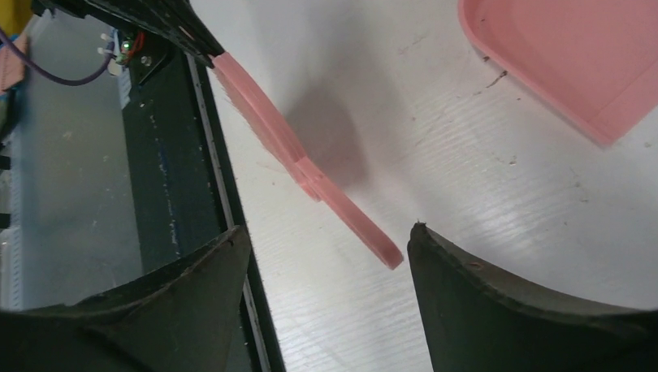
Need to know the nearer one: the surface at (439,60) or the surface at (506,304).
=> It's the surface at (506,304).
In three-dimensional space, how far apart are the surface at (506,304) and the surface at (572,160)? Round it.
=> Roughly 17 cm.
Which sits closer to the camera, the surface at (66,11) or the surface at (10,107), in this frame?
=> The surface at (66,11), by the look of it.
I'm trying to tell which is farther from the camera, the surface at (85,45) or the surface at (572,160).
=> The surface at (85,45) is the more distant one.
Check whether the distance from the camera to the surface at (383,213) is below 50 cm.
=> Yes
